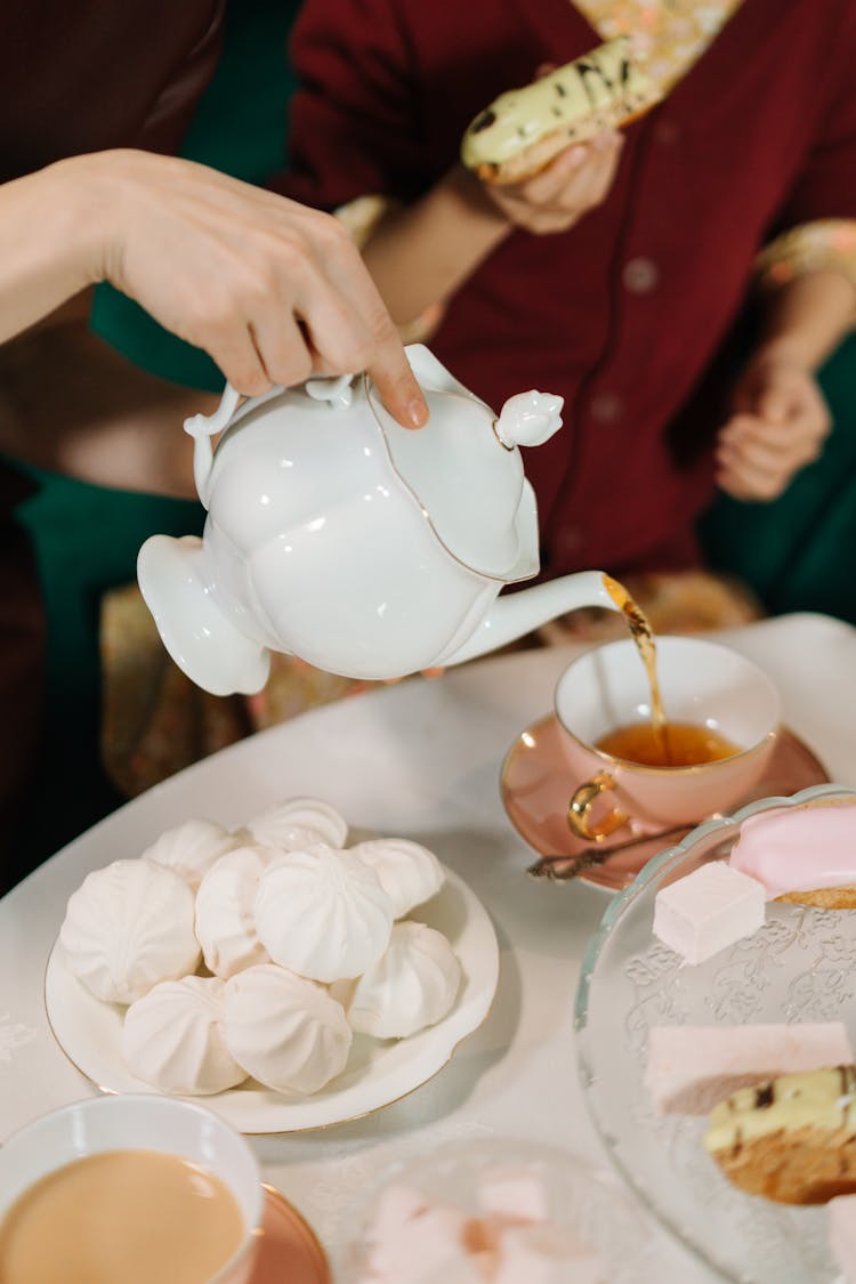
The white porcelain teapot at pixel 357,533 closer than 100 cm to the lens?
Yes
